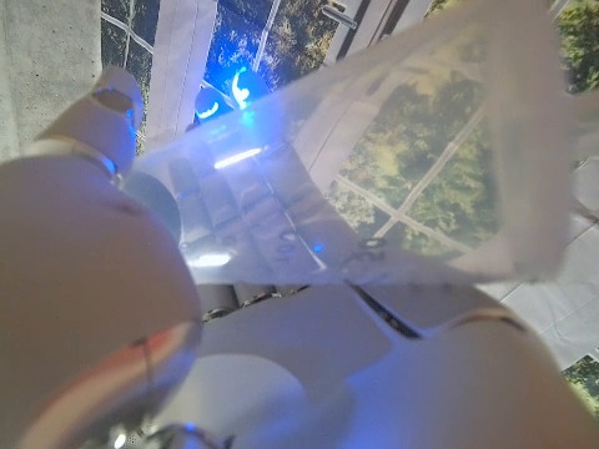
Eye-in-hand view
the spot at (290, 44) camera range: 45.5 centimeters
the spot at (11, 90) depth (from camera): 56.7 centimeters
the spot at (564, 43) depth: 34.6 centimeters
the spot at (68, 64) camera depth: 63.8 centimeters
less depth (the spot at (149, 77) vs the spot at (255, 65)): the spot at (255, 65)
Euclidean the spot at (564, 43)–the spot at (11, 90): 98.7 centimeters
